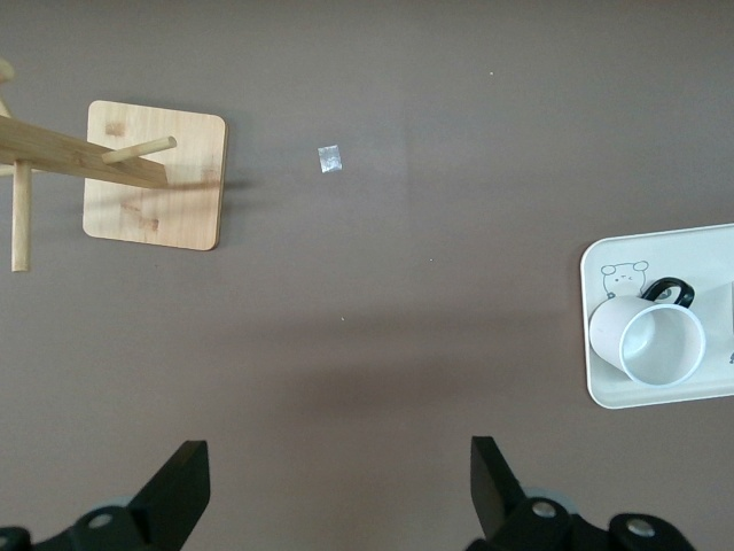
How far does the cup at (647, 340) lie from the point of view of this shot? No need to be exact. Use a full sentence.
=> As far as I can tell, the cup at (647, 340) is 22 in from the camera.
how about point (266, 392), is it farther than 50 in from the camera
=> no
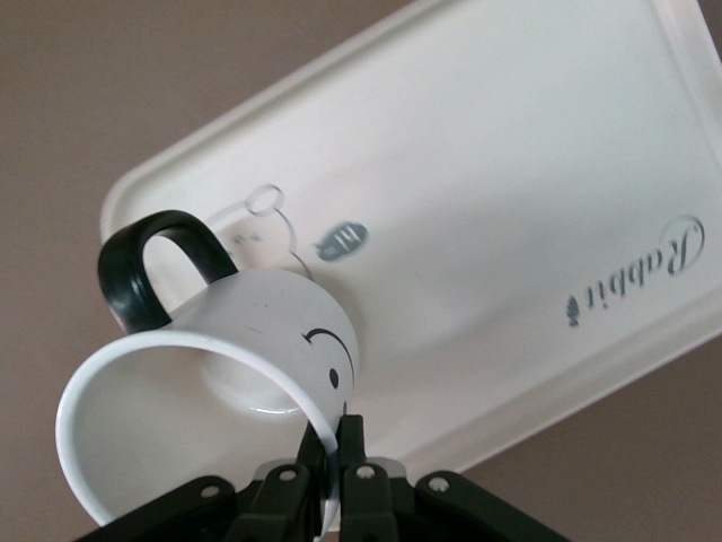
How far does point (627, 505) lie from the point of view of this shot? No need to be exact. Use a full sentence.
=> As far as I can tell, point (627, 505) is 10 in from the camera.
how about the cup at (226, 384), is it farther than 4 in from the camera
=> yes
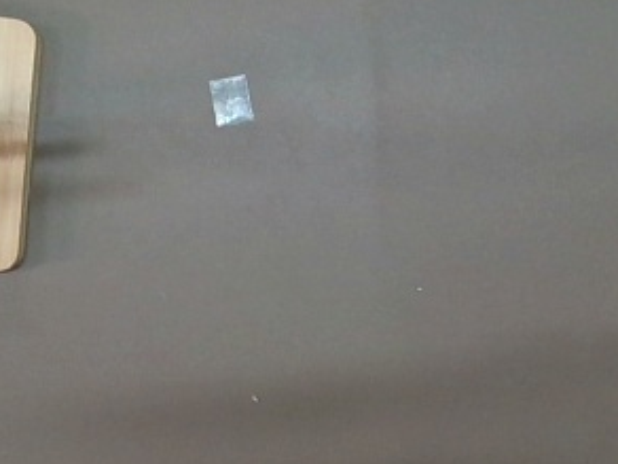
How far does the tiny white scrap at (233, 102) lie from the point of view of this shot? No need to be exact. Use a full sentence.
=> As far as I can tell, the tiny white scrap at (233, 102) is 21 in from the camera.
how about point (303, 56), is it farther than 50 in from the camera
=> no
